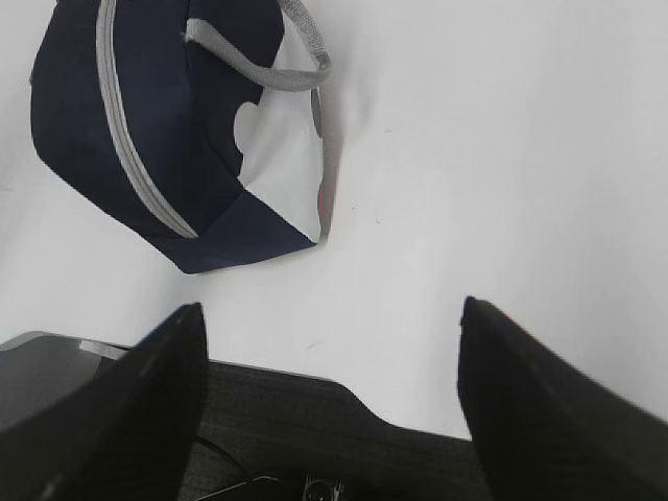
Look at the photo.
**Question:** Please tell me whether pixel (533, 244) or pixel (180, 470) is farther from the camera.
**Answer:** The farther one is pixel (533, 244).

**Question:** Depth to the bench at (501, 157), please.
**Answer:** About 45.6 cm from the camera.

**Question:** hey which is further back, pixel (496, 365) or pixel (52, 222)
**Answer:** Pixel (52, 222) sits farther back.

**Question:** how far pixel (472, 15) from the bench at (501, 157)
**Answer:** The distance is about 17.4 cm.

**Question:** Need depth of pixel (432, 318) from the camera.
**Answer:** Maybe 41.2 cm.

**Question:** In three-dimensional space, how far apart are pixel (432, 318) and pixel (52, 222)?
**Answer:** Roughly 41.8 cm in a straight line.

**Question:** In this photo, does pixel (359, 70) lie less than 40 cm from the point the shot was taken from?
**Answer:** no

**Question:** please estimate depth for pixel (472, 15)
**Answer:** It's about 53.1 cm away.

